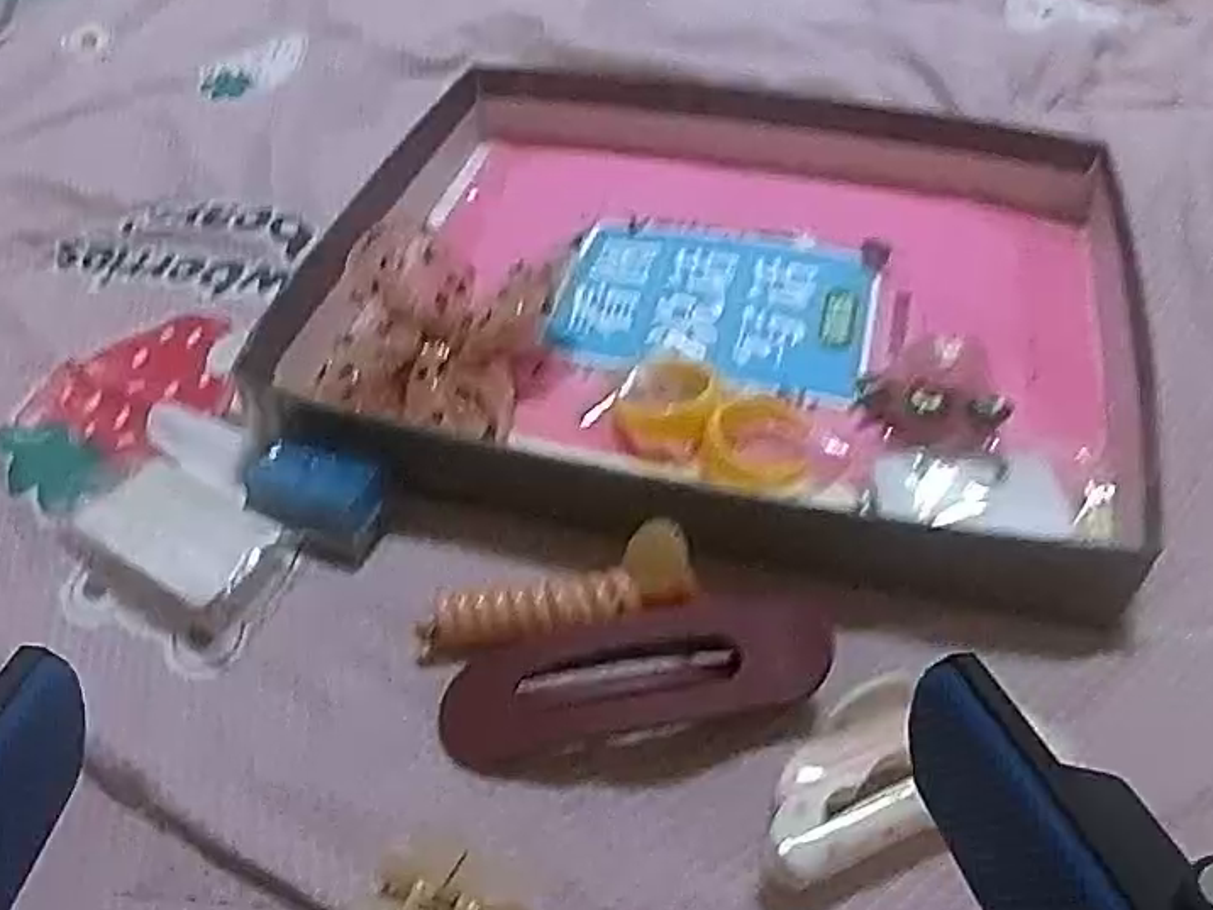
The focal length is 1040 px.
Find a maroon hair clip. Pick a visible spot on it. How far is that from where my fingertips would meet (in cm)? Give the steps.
Where the fingertips would meet: pixel (505, 664), depth ≈ 12.9 cm
Maroon hair clip: pixel (634, 678), depth ≈ 26.9 cm
Forward = object depth - fingertip depth = 26.9 - 12.9 = 14.0 cm
Right of the fingertips ≈ 3.6 cm
Down from the fingertips ≈ 4.4 cm
Distance = sqrt(forward^2 + right^2 + down^2) = sqrt(14.0^2 + 3.6^2 + 4.4^2) = 15.1 cm
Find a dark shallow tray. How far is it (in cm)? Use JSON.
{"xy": [776, 541], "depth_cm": 29.5}
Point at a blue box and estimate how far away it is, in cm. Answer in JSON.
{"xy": [314, 490], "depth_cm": 32.4}
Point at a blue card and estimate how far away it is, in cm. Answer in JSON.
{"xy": [717, 316], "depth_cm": 39.0}
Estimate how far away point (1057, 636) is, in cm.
27.0
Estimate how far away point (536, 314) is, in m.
0.36
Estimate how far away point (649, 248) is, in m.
0.42
